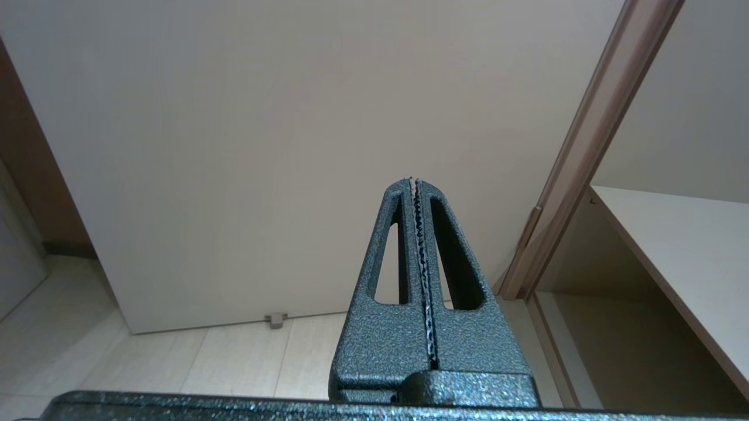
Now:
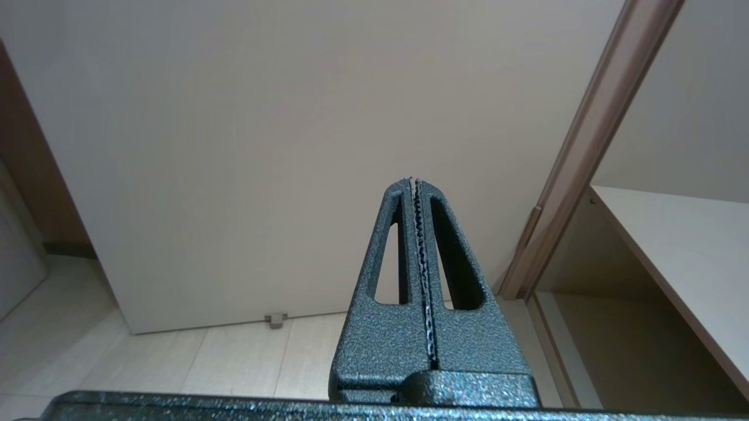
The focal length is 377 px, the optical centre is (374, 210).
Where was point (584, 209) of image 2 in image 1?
[584, 209]
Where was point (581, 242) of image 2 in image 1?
[581, 242]
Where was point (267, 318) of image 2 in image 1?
[267, 318]
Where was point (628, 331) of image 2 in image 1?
[628, 331]
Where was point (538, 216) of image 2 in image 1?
[538, 215]
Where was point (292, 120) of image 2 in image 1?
[291, 121]
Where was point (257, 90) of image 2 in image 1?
[257, 91]
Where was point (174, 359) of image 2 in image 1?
[174, 359]
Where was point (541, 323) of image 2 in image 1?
[541, 323]
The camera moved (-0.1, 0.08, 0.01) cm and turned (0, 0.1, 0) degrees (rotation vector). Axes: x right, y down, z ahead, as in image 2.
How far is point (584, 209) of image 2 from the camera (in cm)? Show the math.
In image 1: (584, 209)
Lens distortion: small
With the camera's turn undone = (584, 209) rotated by (0, -0.1, 0) degrees = (583, 209)
Parallax in x = 583 - 584 = -1 px, too small to triangulate
Depth by eye ≈ 81.3 cm
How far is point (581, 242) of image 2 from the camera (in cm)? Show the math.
In image 1: (581, 242)
Lens distortion: small
With the camera's turn undone = (581, 242) rotated by (0, -0.1, 0) degrees = (580, 242)
Parallax in x = 580 - 581 = -1 px, too small to triangulate
Depth by eye ≈ 87.8 cm
